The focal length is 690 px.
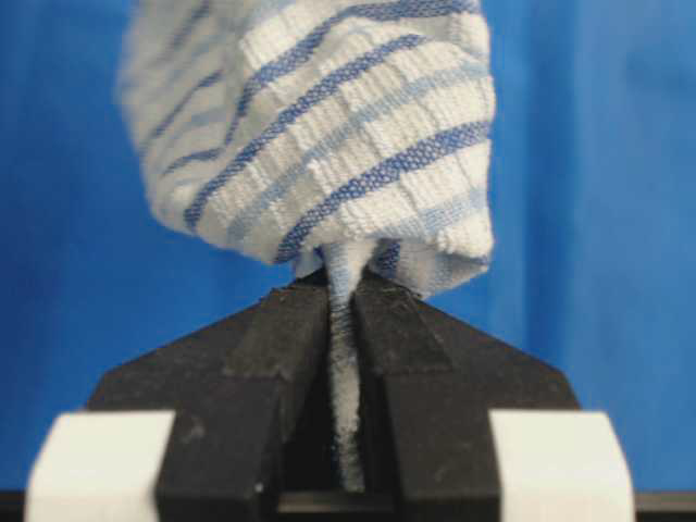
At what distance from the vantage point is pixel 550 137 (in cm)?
40.1

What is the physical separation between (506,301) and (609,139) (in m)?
0.118

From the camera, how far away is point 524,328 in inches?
14.50

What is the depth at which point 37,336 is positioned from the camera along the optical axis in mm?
339

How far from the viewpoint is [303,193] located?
0.120 meters

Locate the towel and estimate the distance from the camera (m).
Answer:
[327, 131], 0.120 m

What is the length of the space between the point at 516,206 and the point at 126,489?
344 mm

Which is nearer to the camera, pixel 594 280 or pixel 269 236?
pixel 269 236

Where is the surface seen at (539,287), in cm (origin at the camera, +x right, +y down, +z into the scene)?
(11.1, 1.7, 37.6)

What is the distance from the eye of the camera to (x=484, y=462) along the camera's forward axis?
75mm

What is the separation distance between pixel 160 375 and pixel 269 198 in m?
0.042

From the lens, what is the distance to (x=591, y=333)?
0.371 metres

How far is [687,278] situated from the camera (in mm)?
383

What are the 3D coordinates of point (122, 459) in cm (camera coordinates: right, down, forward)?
(-2.3, 2.2, 7.5)

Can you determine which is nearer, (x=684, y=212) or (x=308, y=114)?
(x=308, y=114)

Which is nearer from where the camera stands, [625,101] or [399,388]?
[399,388]

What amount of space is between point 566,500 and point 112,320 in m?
0.309

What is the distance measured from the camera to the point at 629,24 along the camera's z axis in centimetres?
42.2
